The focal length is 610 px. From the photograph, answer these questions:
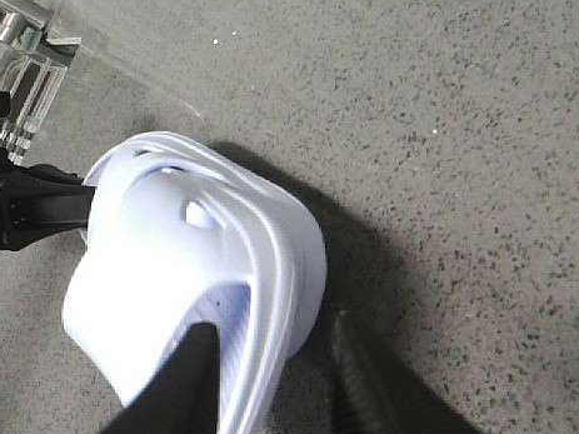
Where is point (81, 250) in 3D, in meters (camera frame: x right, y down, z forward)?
(-0.189, 0.031, 0.556)

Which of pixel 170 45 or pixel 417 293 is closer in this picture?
pixel 417 293

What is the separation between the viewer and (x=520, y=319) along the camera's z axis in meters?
0.222

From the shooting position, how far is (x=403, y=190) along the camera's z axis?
0.287 meters

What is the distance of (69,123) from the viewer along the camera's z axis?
74.6 cm

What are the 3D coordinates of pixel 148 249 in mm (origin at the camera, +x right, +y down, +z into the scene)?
(-64, 15, 275)

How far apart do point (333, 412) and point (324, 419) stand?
0.527 ft

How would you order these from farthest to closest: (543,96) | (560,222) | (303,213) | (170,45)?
(170,45)
(303,213)
(543,96)
(560,222)

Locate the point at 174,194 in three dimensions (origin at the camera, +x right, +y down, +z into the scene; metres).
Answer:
(-0.053, -0.010, 0.281)

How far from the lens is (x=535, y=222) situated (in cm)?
23.2

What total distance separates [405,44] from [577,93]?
109mm

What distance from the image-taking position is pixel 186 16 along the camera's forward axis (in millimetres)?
587

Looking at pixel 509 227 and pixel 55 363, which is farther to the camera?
pixel 55 363

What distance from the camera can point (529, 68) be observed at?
0.855ft

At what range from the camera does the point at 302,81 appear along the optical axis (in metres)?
0.388

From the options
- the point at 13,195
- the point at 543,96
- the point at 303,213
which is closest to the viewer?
the point at 543,96

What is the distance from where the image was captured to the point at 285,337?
0.219m

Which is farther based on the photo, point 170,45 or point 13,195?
point 170,45

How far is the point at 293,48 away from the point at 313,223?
0.172 m

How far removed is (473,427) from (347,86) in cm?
29.1

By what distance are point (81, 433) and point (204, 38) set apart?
1.084 ft

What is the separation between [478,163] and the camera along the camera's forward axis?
26.1 centimetres

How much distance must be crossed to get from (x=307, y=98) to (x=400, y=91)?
0.078 m
